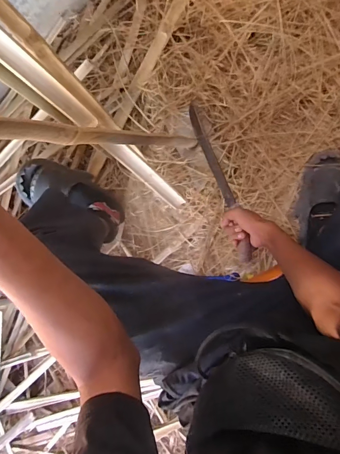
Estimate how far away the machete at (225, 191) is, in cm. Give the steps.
Endpoints: (193, 104), (250, 261)
Real size: about 39.0 cm
Apparent size = sqrt((250 - 193)^2 + (261 - 104)^2) = 167 px
Focal length: about 350 px
Distance from the camera = focal length * real size / apparent size = 350 * 39.0 / 167 = 81.7 cm
